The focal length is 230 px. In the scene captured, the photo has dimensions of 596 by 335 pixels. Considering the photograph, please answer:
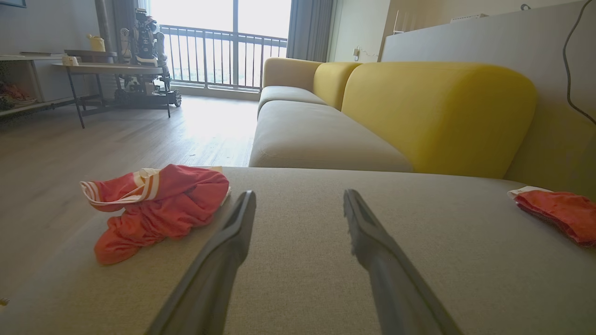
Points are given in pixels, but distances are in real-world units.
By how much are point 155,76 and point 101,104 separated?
646 mm

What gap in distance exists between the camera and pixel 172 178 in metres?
0.28

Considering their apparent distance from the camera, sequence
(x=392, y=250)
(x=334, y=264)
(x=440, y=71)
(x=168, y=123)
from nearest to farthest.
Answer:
1. (x=392, y=250)
2. (x=334, y=264)
3. (x=440, y=71)
4. (x=168, y=123)

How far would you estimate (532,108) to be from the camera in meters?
0.69

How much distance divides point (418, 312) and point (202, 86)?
4270 millimetres

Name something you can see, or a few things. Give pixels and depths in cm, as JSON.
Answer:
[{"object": "table", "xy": [107, 70], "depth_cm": 176.0}]

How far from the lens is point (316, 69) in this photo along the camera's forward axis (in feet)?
9.20

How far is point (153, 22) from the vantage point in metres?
2.56

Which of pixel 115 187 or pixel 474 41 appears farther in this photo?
pixel 474 41

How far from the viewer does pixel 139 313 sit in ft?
0.69

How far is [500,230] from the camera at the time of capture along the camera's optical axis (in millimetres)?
374

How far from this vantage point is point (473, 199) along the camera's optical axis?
0.47m

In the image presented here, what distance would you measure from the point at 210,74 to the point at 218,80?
0.16 metres

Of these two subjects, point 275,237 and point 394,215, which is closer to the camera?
point 275,237

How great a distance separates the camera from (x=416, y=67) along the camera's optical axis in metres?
0.95

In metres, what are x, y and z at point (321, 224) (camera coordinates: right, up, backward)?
(0.036, -0.072, -0.344)

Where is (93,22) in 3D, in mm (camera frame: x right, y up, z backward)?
(-2505, 1915, -2628)

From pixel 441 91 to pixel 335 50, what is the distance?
2794 millimetres
